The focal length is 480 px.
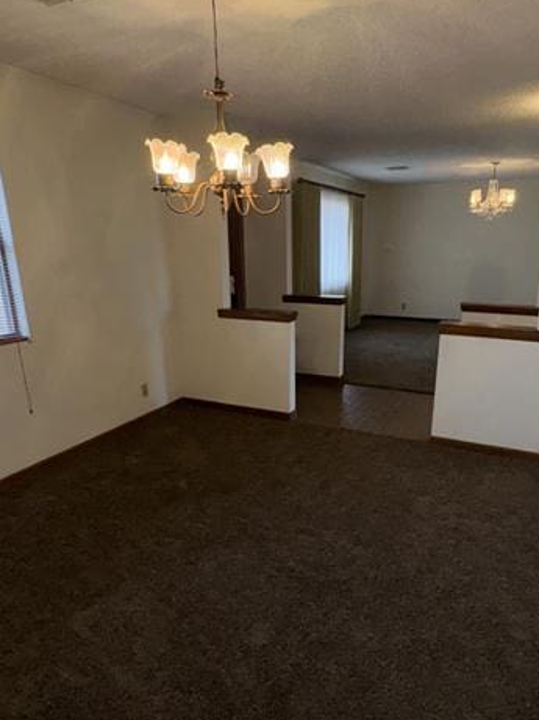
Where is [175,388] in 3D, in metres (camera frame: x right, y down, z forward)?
(-0.90, 0.31, 4.71)

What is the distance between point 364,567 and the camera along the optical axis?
225 centimetres

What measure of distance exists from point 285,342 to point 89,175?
192cm

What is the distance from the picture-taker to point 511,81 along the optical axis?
316 cm

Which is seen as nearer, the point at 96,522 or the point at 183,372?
the point at 96,522

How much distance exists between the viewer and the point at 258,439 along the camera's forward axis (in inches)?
151

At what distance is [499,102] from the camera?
11.9ft

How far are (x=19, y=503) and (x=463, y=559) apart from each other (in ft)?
8.52

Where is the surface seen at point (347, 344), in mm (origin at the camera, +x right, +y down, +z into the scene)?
(1217, -195, 7198)

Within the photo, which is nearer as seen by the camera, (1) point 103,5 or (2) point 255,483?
(1) point 103,5

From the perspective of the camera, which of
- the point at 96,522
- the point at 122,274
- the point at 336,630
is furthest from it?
the point at 122,274

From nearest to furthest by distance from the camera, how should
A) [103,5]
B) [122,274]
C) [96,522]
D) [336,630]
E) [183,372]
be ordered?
[336,630] → [103,5] → [96,522] → [122,274] → [183,372]

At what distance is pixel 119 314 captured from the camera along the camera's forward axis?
398 cm

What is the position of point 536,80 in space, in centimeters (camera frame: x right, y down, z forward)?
(175, -179, 311)

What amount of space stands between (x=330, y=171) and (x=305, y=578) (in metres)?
6.22

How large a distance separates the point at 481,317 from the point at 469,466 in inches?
53.7

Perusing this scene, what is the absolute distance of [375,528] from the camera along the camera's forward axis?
8.40 ft

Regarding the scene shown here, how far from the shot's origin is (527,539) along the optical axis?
7.85 feet

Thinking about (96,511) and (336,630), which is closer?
(336,630)

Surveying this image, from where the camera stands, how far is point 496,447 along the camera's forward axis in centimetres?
342

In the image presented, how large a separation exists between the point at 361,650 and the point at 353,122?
4098 millimetres

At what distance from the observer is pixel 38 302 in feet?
11.0

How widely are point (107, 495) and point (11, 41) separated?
2565mm
